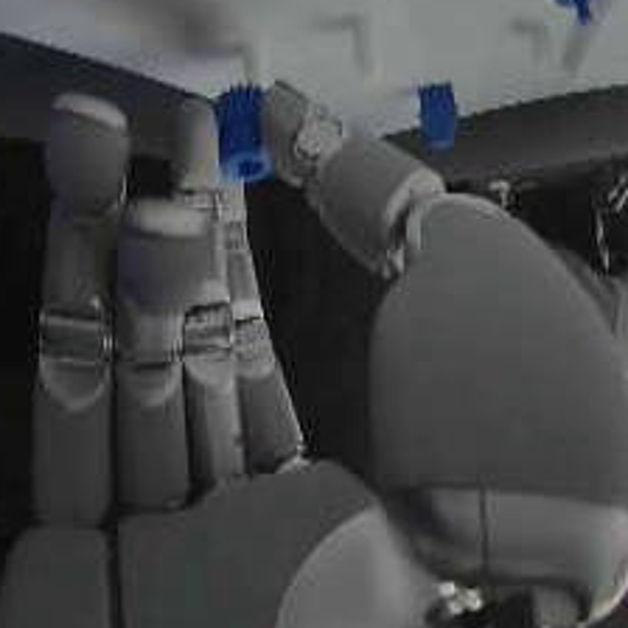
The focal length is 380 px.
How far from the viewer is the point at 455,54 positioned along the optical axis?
0.138 meters

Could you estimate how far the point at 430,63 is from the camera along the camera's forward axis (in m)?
0.146

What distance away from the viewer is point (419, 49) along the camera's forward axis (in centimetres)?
13.1

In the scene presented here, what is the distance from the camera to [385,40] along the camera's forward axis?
0.123 m

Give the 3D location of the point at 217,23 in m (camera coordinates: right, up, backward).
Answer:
(-0.029, 0.068, -0.096)

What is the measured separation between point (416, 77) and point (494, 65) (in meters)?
0.039

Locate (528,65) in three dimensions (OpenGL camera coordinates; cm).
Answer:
(10.7, 9.4, -15.3)

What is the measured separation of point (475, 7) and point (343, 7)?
46mm

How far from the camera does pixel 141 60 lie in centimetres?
10.3

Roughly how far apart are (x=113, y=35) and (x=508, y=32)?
14.1 centimetres

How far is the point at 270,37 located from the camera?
11.0 cm

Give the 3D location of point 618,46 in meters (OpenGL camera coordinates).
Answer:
(0.145, 0.094, -0.125)

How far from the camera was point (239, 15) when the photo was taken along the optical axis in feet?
0.311

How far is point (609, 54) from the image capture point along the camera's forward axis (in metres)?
0.135

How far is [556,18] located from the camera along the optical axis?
4.25 inches
